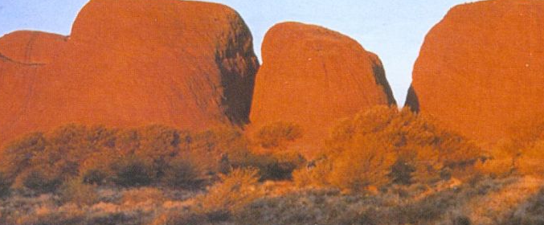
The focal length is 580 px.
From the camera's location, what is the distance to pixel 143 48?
37.7 meters

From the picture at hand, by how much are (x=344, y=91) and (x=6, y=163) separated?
21.7 meters

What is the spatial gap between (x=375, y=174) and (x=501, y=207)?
601 centimetres

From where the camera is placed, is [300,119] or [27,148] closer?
[27,148]

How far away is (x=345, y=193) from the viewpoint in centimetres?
1579

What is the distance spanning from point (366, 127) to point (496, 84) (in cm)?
1896

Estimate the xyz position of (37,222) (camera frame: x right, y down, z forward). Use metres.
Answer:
(-4.55, 2.14, 11.13)

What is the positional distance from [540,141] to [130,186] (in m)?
16.4

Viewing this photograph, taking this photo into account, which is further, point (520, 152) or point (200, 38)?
point (200, 38)

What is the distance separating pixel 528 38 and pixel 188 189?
90.5ft

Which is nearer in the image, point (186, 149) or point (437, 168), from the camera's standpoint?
point (437, 168)

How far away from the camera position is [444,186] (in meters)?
16.8

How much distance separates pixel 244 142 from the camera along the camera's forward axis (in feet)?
91.1

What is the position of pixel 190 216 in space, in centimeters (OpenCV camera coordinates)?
(-159, 203, 1127)

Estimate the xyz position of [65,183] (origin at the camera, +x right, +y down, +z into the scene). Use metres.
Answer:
(-6.22, 2.14, 17.31)

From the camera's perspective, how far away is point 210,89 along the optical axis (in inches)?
1472

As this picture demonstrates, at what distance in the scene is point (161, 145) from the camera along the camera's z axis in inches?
1047

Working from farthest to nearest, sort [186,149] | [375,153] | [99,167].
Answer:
[186,149], [99,167], [375,153]

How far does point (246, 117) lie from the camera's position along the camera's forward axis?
131 ft

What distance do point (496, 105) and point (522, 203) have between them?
89.1 feet

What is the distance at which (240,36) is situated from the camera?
4313 centimetres

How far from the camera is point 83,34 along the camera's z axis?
39195 millimetres

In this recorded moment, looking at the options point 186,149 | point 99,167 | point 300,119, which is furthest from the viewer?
point 300,119
